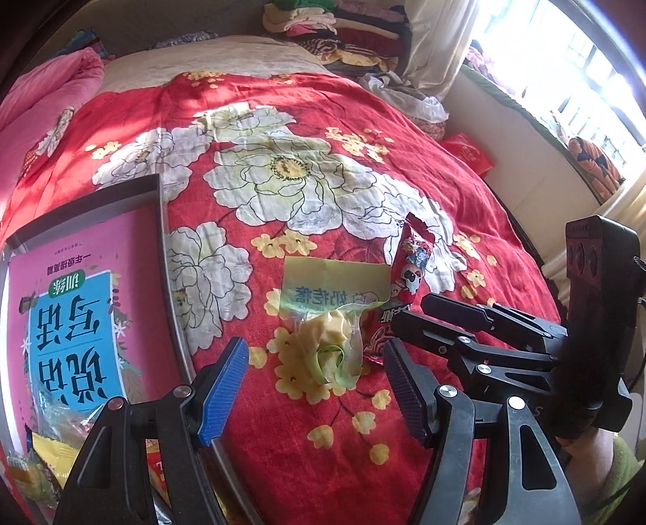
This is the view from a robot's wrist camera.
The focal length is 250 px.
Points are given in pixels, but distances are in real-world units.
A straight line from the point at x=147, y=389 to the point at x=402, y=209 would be 28 cm long.
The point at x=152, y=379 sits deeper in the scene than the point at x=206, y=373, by 4 cm.
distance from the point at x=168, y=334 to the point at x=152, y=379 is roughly 3 cm
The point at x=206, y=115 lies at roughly 29 cm from the camera.
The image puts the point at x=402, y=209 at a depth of 24 cm.
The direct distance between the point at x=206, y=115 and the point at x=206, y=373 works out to 37 cm.
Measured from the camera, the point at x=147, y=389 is 13 cm away.
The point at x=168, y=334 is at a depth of 15 cm.
